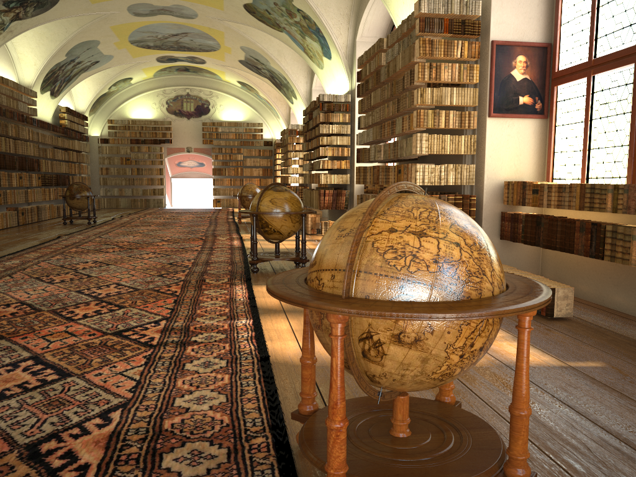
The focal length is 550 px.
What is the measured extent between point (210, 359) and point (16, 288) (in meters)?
4.33

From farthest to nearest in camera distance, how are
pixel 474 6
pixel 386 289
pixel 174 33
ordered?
pixel 174 33
pixel 474 6
pixel 386 289

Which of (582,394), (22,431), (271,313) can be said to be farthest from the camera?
(271,313)

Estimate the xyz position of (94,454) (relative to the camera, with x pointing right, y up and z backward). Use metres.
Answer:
(-1.16, -1.07, -2.87)

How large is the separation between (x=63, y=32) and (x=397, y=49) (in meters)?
16.1

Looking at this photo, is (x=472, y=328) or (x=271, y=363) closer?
(x=472, y=328)

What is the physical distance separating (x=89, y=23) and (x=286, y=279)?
2047 cm

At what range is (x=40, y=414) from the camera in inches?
132

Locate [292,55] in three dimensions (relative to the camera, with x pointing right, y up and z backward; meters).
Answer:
(-1.01, 7.58, -21.51)

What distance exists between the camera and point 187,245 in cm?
1250

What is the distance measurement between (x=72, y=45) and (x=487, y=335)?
22.6 metres

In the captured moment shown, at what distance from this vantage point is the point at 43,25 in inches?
754

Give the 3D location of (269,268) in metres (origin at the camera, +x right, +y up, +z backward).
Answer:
(-0.81, -0.32, -9.27)

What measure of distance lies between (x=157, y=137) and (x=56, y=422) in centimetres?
2919

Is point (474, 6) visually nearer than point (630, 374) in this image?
No

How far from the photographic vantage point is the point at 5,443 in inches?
117

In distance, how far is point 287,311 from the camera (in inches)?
243

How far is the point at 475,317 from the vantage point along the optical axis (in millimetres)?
1958

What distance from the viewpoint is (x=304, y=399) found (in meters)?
2.95

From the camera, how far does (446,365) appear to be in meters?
2.23

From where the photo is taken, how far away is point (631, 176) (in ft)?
19.5

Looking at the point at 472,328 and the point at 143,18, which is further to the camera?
the point at 143,18

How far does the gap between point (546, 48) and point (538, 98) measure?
2.21ft
